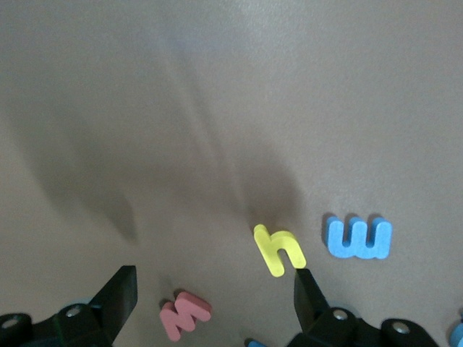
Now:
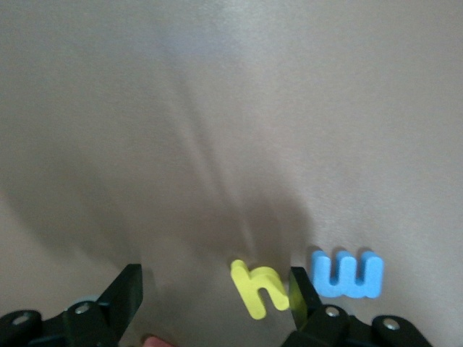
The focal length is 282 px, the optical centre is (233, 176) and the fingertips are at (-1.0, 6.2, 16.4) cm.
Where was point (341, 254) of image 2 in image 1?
[353, 220]
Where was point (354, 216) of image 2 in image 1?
[367, 185]
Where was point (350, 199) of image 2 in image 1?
[363, 170]
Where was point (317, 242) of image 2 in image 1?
[332, 209]
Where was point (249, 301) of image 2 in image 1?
[270, 260]
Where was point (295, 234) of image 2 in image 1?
[311, 202]
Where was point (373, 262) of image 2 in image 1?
[383, 227]
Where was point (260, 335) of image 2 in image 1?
[278, 290]
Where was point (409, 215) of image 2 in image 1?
[417, 184]
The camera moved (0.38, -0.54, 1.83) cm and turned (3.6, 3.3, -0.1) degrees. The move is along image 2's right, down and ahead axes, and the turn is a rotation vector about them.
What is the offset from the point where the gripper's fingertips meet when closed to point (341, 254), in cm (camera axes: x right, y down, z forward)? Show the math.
Same point in image 1: (353, 220)
Lens distortion: small
Without the rotation = (353, 220) rotated by (-3.6, -3.3, 0.1) degrees = (335, 237)
Shift in y = 237 − 254 = -17 px
Pixels from centre = 237 − 176 = 61 px
Depth = (focal length × move down − pixels from centre × move ahead) / shift = (282 × (-0.54) − 61 × 1.83) / (-17) = (-152.28 − 111.63) / (-17) = -263.91 / (-17) = 15.5 cm
Right of the camera = (x − centre x) × depth / focal length = (341 − 233) × 15.5 / 282 = 5.9 cm
Down from the camera = (y − centre y) × depth / focal length = (254 − 176) × 15.5 / 282 = 4.3 cm
From the fingertips = (right, down, depth) − fingertips = (5.9, 4.3, 15.5) − (-1.0, 6.2, 16.4) = (6.9, -1.9, -0.9) cm
Between the fingers? no
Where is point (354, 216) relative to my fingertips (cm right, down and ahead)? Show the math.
Same point in image 1: (367, 185)
Lens distortion: small
Without the rotation = (367, 185) rotated by (-3.6, -3.3, 0.1) degrees = (348, 203)
Shift in y = 203 − 216 = -13 px
Pixels from centre = 203 − 176 = 27 px
Depth = (focal length × move down − pixels from centre × move ahead) / shift = (282 × (-0.54) − 27 × 1.83) / (-13) = (-152.28 − 49.41) / (-13) = -201.69 / (-13) = 15.5 cm
Right of the camera = (x − centre x) × depth / focal length = (354 − 233) × 15.5 / 282 = 6.7 cm
Down from the camera = (y − centre y) × depth / focal length = (216 − 176) × 15.5 / 282 = 2.2 cm
From the fingertips = (right, down, depth) − fingertips = (6.7, 2.2, 15.5) − (-1.0, 6.2, 16.4) = (7.7, -4.0, -0.9) cm
Between the fingers? no
